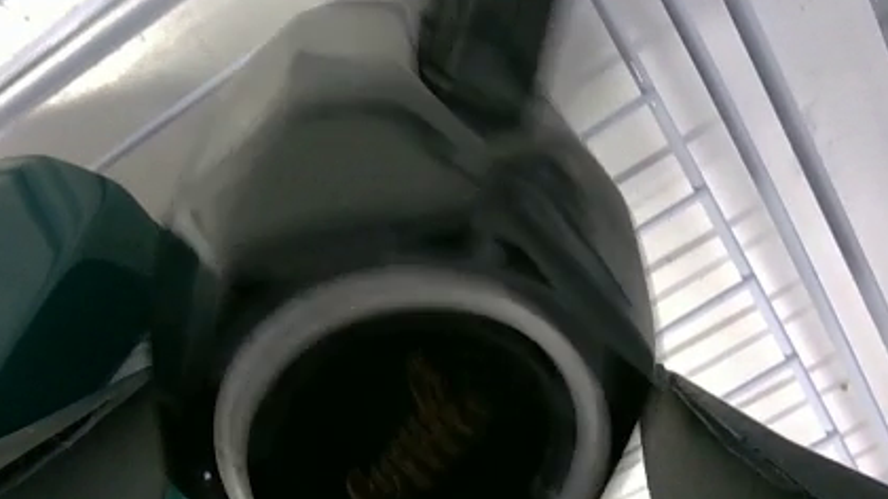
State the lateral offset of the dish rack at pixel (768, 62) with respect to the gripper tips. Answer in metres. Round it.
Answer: About 0.09 m to the right.
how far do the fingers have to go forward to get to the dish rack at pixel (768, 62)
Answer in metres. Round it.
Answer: 0.10 m from the fingertips.
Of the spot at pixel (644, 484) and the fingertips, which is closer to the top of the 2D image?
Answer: The fingertips are closer to the top edge than the spot at pixel (644, 484).
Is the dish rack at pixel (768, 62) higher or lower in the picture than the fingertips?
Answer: In the picture, the dish rack at pixel (768, 62) appears higher than the fingertips.
